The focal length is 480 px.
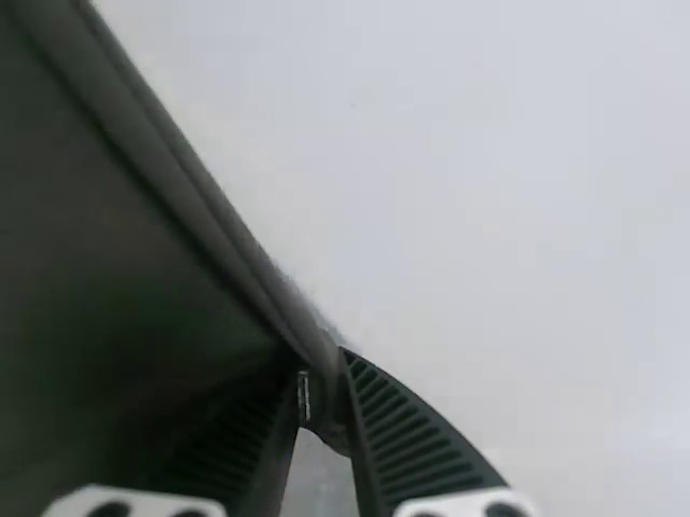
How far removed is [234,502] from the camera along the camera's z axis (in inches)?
3.01
